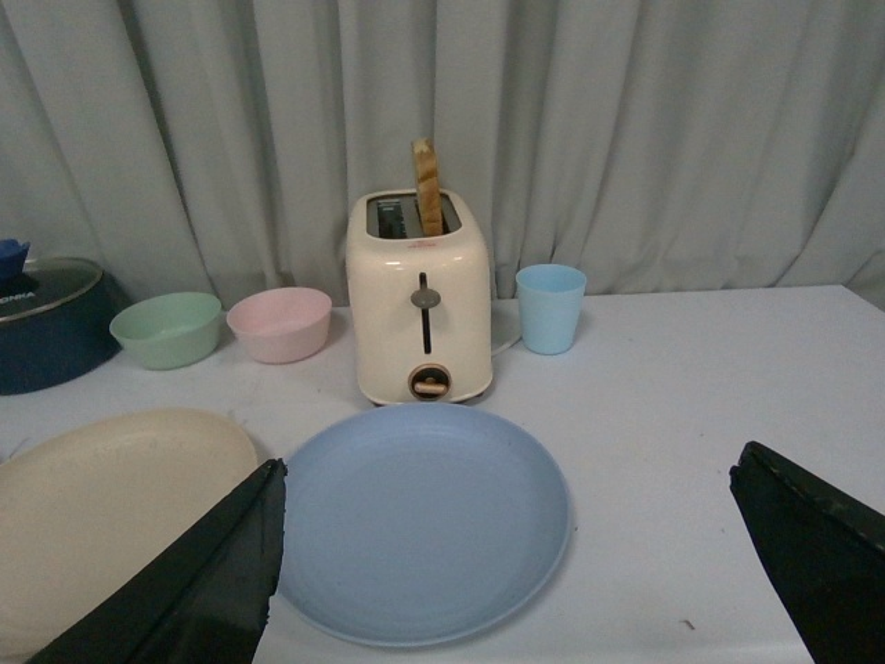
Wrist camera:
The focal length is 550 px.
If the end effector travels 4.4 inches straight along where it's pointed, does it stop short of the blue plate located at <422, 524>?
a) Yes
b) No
a) Yes
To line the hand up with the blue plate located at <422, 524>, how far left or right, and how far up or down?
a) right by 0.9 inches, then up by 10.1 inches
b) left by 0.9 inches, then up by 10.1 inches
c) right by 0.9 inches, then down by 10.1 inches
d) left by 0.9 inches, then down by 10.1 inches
d) left by 0.9 inches, then down by 10.1 inches
